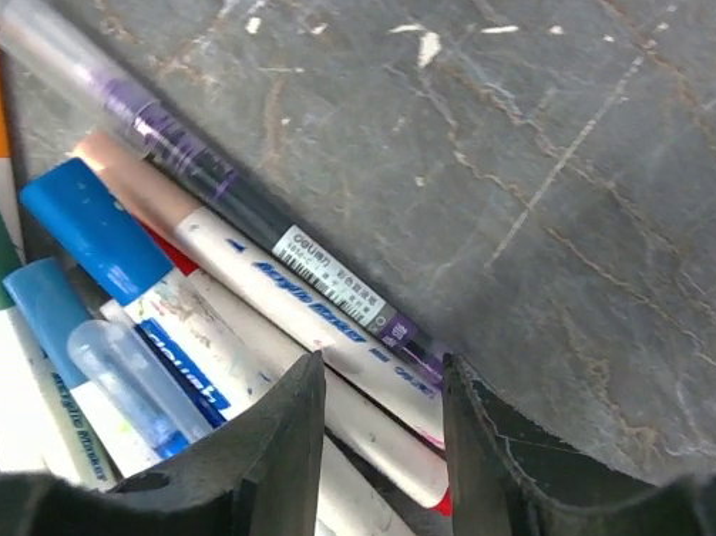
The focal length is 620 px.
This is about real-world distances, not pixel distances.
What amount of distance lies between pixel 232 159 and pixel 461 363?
0.249ft

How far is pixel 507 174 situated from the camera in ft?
0.498

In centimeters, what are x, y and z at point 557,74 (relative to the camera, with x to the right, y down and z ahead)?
(4.8, -4.6, 14.7)

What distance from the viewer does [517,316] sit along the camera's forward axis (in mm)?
158

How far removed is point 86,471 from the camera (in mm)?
154

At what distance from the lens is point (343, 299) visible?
0.502 ft

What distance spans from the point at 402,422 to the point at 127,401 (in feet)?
0.219

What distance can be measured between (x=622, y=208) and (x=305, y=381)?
0.090 metres

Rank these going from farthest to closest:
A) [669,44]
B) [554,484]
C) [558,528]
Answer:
[669,44], [554,484], [558,528]

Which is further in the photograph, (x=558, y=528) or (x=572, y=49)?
(x=572, y=49)

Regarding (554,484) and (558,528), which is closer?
(558,528)

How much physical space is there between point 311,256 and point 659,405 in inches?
3.96

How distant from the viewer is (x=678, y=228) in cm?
15.0

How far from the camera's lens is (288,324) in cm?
15.1

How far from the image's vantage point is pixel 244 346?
5.72 inches

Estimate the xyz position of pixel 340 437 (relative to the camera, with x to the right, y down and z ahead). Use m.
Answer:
(-0.004, 0.043, 0.154)

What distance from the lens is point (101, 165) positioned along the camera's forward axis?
5.95 inches

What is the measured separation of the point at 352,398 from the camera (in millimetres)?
153

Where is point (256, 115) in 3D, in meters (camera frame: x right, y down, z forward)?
(-0.025, -0.037, 0.155)

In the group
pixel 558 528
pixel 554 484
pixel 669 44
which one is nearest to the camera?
pixel 558 528

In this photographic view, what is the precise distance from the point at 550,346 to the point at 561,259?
0.076 feet

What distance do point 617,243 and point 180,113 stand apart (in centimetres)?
11.4
